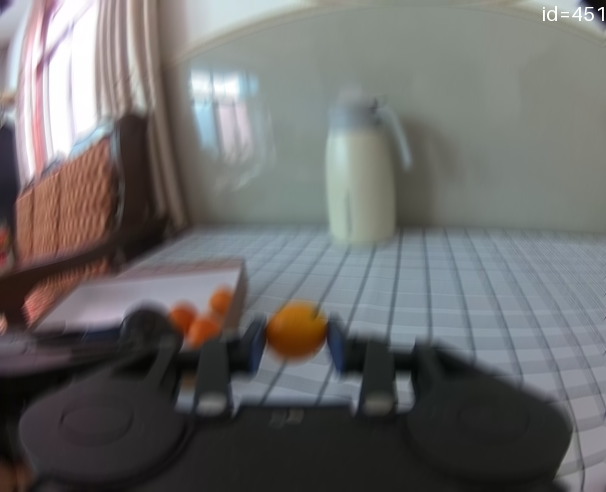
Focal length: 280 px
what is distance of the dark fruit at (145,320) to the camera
~182 millimetres
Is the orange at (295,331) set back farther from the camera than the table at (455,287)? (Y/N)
N
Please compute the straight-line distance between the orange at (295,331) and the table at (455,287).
~318 millimetres
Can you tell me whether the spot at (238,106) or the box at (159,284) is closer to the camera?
The box at (159,284)
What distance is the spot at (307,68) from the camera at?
~554 millimetres
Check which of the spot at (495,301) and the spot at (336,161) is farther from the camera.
The spot at (336,161)
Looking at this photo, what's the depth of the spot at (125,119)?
~634 millimetres
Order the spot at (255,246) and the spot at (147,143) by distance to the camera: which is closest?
The spot at (255,246)
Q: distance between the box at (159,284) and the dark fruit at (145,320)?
~270 millimetres
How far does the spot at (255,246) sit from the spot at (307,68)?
~434 millimetres
